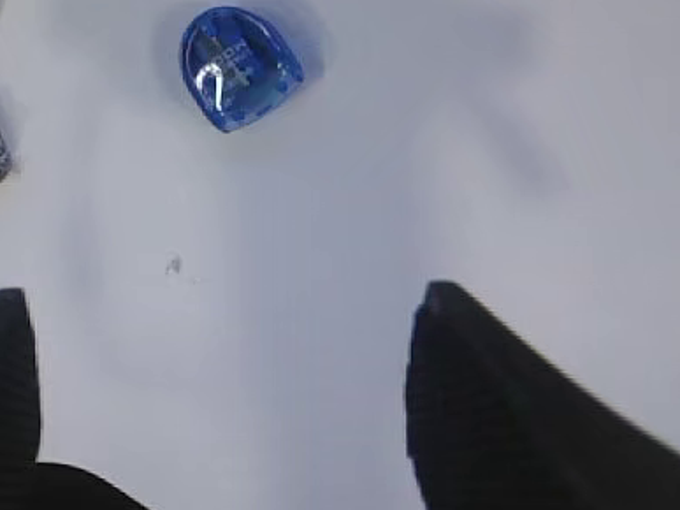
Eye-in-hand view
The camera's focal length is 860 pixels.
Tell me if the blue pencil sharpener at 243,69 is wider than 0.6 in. Yes
